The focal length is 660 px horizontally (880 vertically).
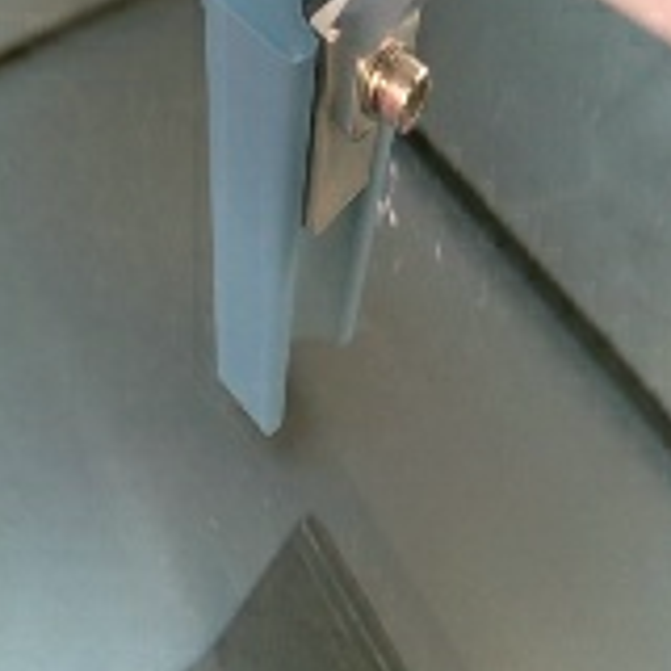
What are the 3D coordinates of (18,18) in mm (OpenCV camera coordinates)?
(-135, -102, 261)

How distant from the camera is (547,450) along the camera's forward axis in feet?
0.735

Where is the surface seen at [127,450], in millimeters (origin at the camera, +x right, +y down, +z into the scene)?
(-65, 27, 201)

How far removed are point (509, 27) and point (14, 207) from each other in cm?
19.5

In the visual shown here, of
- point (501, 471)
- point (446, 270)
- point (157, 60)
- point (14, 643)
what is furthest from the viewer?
point (157, 60)

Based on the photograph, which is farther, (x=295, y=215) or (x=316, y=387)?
(x=316, y=387)

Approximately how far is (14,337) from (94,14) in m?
0.130

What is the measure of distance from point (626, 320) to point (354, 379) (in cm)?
9.1

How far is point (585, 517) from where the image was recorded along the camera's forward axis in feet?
0.709

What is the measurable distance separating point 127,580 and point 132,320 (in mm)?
68

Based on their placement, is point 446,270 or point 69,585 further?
point 446,270

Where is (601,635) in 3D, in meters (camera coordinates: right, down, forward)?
(0.075, 0.064, 0.201)

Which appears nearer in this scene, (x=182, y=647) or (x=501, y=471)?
(x=182, y=647)

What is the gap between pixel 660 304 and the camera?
0.226 metres

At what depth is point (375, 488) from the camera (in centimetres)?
20.9

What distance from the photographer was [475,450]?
220mm

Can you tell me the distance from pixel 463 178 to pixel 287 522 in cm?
12.3

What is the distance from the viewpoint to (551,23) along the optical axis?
9.70 inches

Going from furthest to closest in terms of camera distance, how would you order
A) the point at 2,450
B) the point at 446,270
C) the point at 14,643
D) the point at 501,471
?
1. the point at 446,270
2. the point at 501,471
3. the point at 2,450
4. the point at 14,643

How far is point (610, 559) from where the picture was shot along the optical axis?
8.31 inches

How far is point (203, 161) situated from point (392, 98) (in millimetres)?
157

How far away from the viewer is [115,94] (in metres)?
0.267

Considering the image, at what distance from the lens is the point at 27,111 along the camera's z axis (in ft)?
0.841
